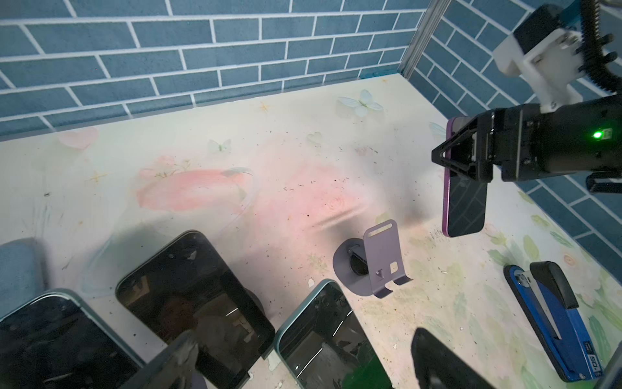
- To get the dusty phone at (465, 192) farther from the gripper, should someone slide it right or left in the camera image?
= right
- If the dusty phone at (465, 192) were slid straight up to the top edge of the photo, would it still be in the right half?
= yes
